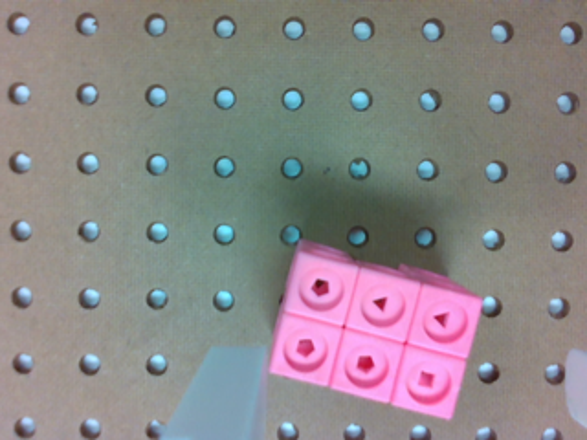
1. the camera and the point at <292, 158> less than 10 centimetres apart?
no
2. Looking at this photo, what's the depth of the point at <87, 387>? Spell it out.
twenty-one centimetres
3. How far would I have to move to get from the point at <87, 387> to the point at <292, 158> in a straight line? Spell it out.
eleven centimetres
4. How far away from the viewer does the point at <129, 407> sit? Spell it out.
twenty-one centimetres
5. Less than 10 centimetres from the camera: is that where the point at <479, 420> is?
no
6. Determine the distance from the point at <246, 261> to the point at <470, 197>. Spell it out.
eight centimetres
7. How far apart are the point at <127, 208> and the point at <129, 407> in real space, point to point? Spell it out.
seven centimetres
